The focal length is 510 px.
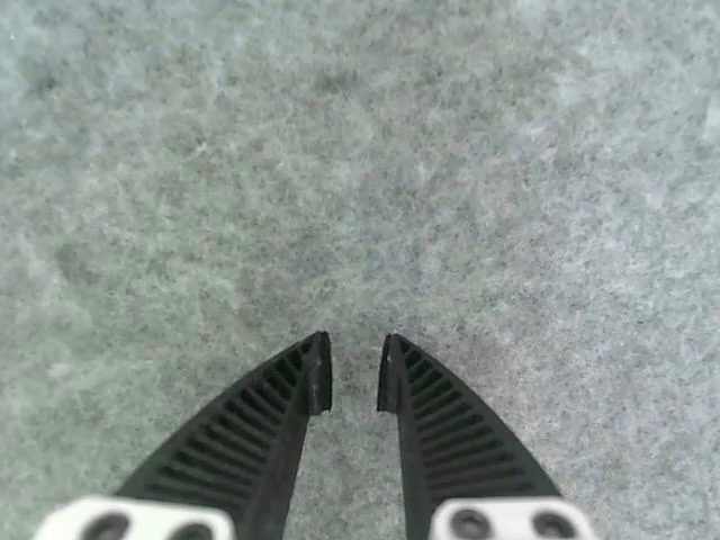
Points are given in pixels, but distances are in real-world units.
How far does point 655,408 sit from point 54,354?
6.08 inches

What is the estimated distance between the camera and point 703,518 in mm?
143

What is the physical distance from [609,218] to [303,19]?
93mm

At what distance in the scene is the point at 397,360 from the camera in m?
0.114

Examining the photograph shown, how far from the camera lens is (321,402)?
0.112m

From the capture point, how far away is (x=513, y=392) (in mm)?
135

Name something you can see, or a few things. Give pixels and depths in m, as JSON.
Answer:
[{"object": "counter", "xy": [339, 135], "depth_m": 0.126}]

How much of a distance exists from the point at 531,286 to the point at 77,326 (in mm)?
113

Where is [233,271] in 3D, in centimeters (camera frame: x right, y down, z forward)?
(-3.0, 0.2, 12.5)

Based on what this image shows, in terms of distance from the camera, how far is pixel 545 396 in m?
0.136

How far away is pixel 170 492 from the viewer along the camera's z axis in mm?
79

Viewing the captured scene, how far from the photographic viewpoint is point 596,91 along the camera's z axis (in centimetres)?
13.2

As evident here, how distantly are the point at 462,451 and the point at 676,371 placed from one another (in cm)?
8.5

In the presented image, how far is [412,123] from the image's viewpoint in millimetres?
128

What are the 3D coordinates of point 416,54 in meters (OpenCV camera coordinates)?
(0.015, -0.052, 0.127)
